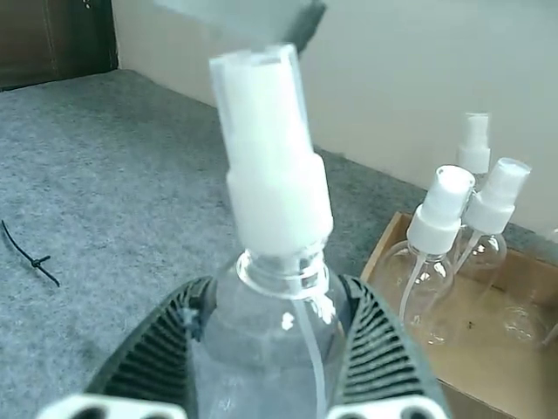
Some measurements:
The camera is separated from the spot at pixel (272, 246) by 0.09 meters.
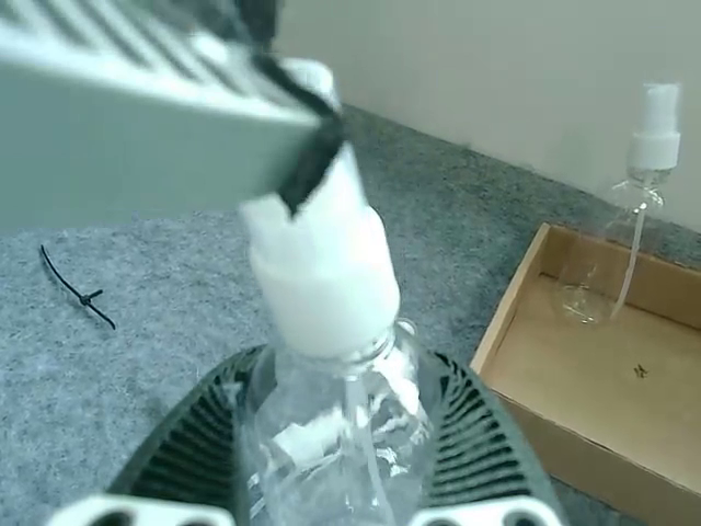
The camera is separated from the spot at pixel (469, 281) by 0.34 meters.
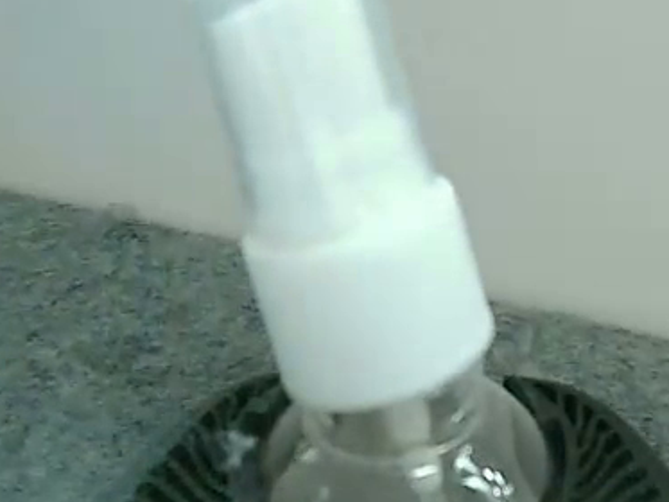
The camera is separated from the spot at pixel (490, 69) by 0.23 meters.
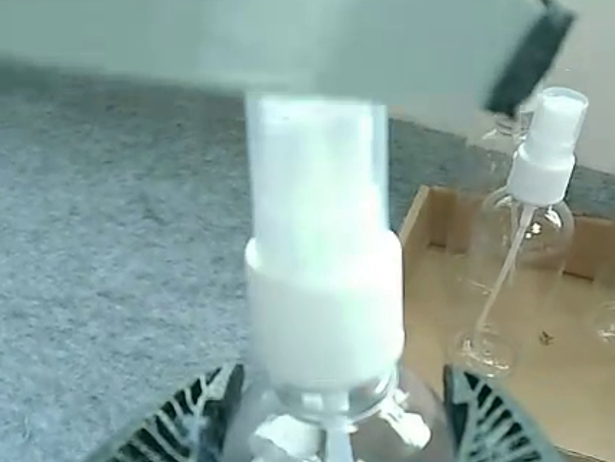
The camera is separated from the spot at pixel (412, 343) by 0.33 meters.
